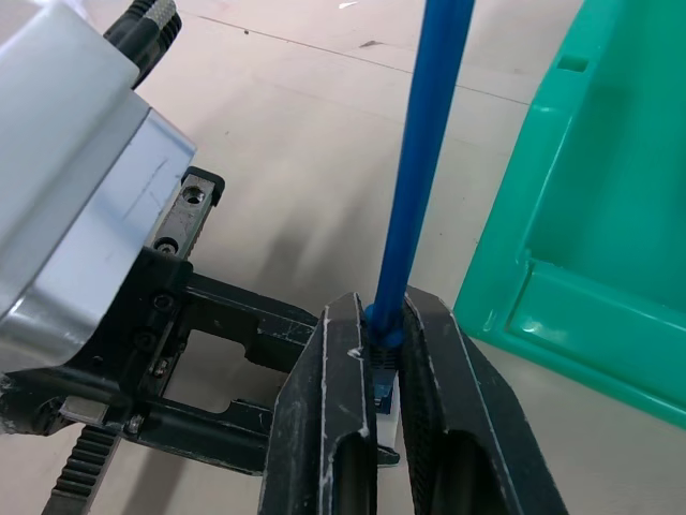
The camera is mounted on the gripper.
Checking: how far is the surface at (21, 277) from my camera right now? Answer: 6.1 centimeters
How far is the surface at (332, 196) from me, looking through this camera? Answer: 19.7 centimeters
Report the point-to-point distance between the surface at (75, 65) and the surface at (75, 21). Answer: 0.7 centimeters
Can you tell how far the surface at (263, 314) is from the camera? Answer: 12.1 centimeters
Find the depth of the surface at (16, 235). Answer: 6.0 centimeters
distance camera the surface at (75, 21) Answer: 6.9 centimeters
From this vantage point, how far off is the surface at (53, 172)? Answer: 6.4 centimeters
